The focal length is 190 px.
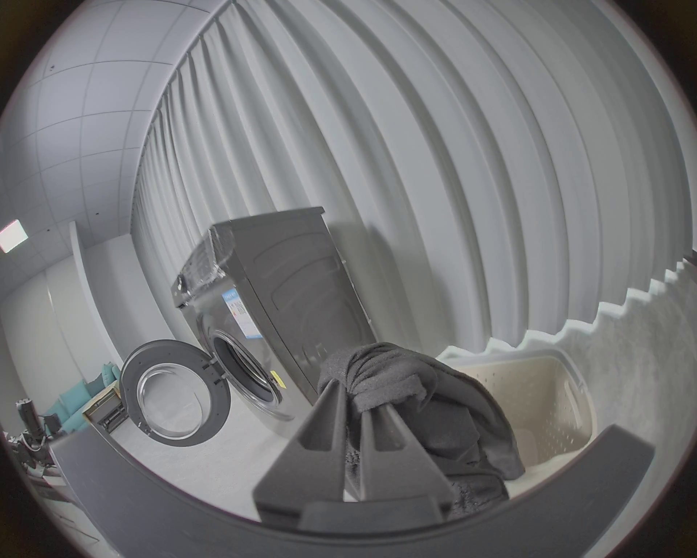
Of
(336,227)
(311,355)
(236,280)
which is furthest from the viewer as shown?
(336,227)

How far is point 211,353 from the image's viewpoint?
24.81 inches

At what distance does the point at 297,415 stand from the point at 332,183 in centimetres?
84.5

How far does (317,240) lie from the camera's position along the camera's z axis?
1.869ft

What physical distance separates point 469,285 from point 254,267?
2.348ft

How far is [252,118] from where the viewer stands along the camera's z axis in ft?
2.315

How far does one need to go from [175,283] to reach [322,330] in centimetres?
56.1

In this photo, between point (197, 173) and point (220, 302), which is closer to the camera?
point (220, 302)

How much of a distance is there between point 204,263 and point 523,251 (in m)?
0.953

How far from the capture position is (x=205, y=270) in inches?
13.45

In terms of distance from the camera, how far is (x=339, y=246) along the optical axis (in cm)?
79.6

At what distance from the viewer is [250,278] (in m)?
0.352

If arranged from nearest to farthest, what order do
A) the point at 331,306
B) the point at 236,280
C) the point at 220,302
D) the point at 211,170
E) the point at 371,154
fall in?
the point at 236,280 → the point at 220,302 → the point at 331,306 → the point at 371,154 → the point at 211,170

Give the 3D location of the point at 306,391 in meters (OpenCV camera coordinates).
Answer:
(-0.100, 0.260, 0.389)

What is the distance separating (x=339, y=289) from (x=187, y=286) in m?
0.461

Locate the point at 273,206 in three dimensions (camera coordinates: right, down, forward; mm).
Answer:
(-409, -383, 933)

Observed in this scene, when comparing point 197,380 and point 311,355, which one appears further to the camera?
point 197,380

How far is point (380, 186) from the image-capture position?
65.8 centimetres

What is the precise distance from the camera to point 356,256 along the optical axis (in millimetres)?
825

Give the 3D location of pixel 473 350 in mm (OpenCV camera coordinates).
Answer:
(573, 336, 748)

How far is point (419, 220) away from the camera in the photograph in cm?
70.0

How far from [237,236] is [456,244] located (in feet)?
2.201

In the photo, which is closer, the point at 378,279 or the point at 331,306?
the point at 331,306
